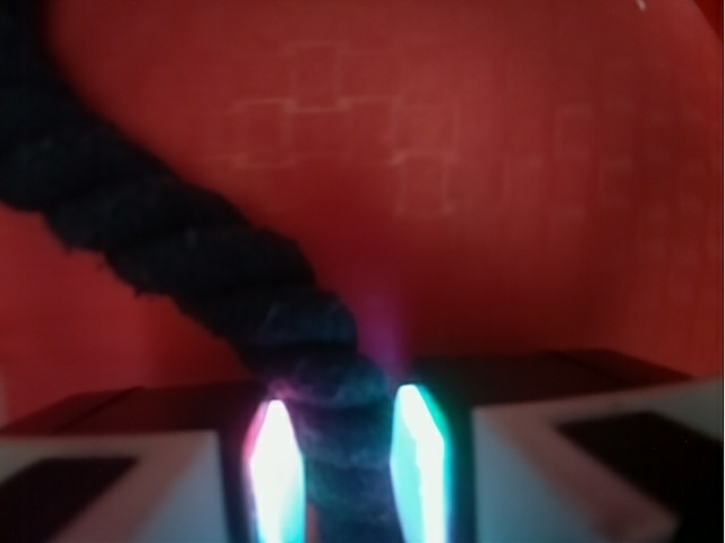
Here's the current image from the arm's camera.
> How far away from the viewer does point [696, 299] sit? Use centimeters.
~7 centimeters
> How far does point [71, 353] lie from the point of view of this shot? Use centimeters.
~7 centimeters
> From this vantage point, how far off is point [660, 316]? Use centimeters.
~7 centimeters
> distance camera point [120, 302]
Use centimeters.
~7 centimeters
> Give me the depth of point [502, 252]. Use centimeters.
~7 centimeters
